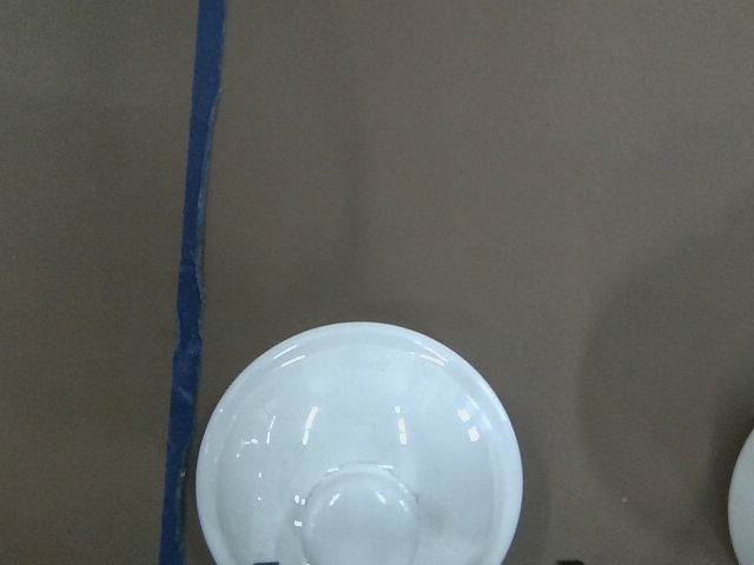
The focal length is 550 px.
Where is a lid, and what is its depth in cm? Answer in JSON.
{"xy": [359, 447], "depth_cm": 17.5}
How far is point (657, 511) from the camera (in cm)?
19.6
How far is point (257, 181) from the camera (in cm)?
18.9
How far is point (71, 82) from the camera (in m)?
0.187
